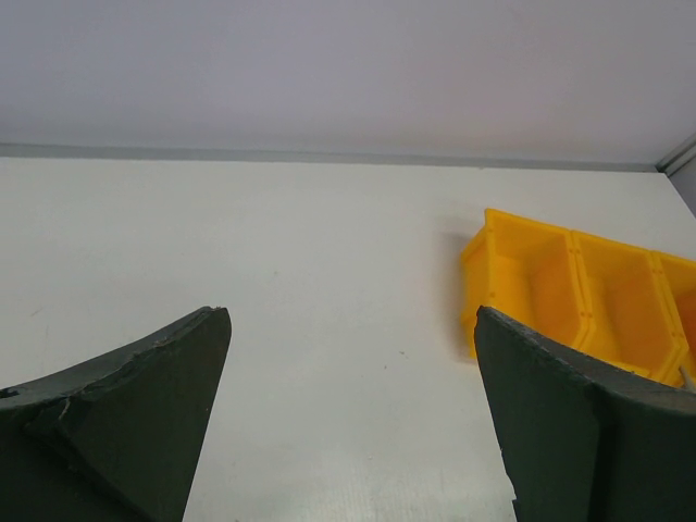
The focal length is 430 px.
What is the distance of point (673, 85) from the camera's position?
2.131 feet

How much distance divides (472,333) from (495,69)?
35.0 centimetres

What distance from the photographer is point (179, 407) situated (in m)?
0.111

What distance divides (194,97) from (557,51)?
0.473 m

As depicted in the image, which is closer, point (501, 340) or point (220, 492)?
point (501, 340)

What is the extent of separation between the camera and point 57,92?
1.583 ft

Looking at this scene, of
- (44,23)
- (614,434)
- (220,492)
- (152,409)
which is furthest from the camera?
(44,23)

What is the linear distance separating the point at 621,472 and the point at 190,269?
1.565 ft

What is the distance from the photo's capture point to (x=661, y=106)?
2.242ft

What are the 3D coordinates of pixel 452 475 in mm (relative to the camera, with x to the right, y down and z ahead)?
(108, 217, 436)

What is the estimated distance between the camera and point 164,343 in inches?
4.12

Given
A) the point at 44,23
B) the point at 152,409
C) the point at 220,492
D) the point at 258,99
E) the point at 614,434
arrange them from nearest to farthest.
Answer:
1. the point at 614,434
2. the point at 152,409
3. the point at 220,492
4. the point at 44,23
5. the point at 258,99

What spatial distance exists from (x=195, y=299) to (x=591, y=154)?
0.714 meters

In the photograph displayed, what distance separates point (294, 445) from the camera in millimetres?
418

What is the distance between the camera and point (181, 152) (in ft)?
1.885

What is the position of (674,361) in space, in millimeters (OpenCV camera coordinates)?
(383, 113, 494)

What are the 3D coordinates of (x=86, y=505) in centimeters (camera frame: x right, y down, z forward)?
(-4.7, 4.3, 7.5)

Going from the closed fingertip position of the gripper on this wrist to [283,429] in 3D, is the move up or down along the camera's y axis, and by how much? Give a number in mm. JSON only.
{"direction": "down", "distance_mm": 145}

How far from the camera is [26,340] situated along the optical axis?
0.412 m

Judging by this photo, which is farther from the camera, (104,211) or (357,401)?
(104,211)

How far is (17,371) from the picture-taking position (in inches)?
15.61

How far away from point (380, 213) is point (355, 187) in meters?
0.054

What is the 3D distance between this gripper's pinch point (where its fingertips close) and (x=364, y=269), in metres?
0.390

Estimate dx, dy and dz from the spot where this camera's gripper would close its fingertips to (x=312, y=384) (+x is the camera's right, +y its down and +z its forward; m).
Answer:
(-0.038, 0.108, 0.303)

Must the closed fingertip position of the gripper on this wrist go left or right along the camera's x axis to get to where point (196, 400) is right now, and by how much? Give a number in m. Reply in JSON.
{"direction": "left", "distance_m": 0.044}

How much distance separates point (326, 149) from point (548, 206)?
0.363 metres

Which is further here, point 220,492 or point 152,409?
point 220,492
